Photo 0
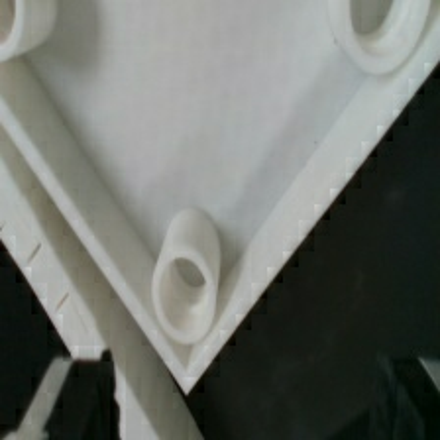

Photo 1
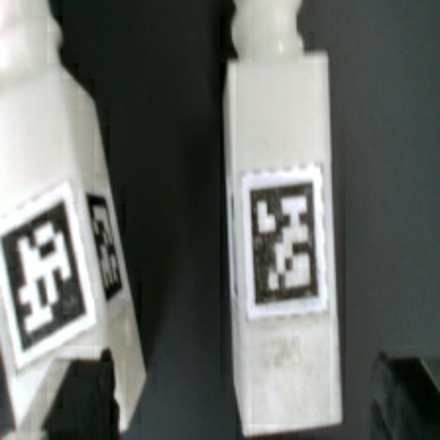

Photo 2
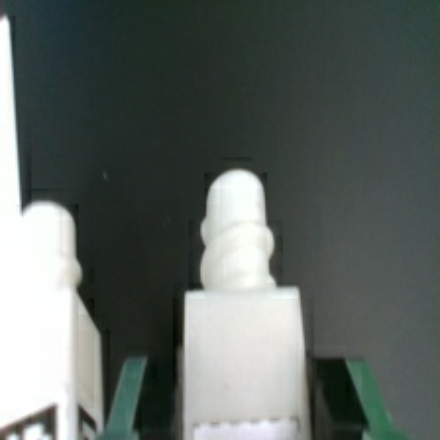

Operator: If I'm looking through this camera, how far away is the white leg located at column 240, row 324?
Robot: I'd say 3.2 inches.
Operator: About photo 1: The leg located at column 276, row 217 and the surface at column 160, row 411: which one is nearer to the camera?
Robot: The closer one is the leg located at column 276, row 217.
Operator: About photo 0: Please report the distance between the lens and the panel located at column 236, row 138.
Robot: I'd estimate 6.4 inches.
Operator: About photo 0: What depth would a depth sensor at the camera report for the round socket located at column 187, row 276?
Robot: Roughly 7.0 inches from the viewpoint.
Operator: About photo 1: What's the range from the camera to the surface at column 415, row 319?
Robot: Depth: 5.0 inches.
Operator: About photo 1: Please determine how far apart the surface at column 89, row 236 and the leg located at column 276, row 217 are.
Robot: That's roughly 2.1 inches.
